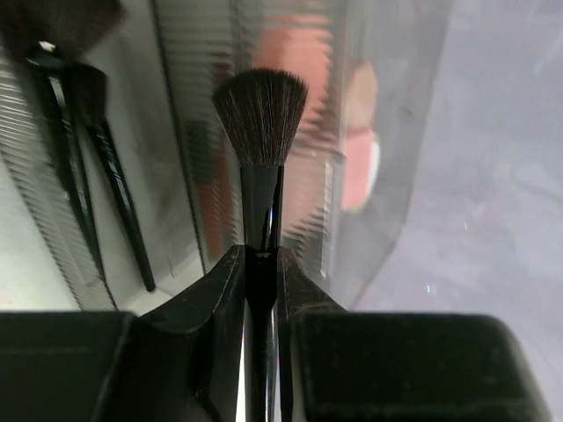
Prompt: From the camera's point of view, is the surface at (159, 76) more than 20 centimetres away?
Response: Yes.

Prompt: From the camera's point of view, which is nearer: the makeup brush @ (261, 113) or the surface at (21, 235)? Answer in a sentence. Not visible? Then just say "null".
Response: Between the makeup brush @ (261, 113) and the surface at (21, 235), the one more in the foreground is the makeup brush @ (261, 113).

